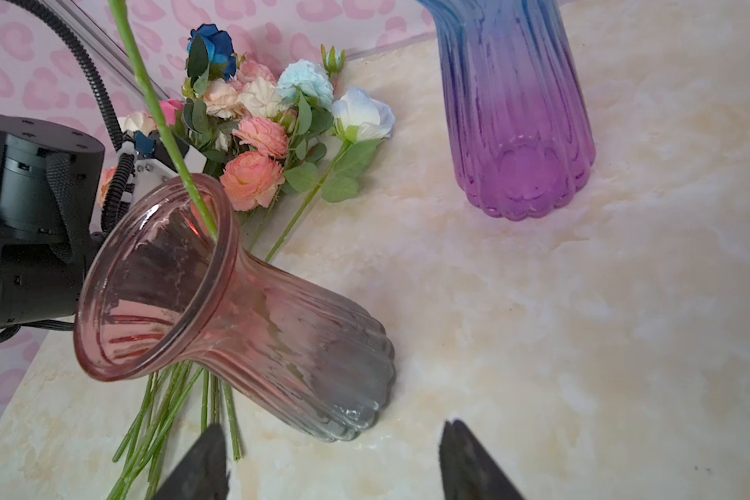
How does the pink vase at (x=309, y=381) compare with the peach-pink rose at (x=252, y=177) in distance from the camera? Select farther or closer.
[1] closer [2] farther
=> 1
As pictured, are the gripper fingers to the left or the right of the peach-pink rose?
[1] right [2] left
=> 1
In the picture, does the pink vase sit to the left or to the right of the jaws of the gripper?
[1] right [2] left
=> 2
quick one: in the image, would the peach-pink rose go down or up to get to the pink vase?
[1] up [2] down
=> 2
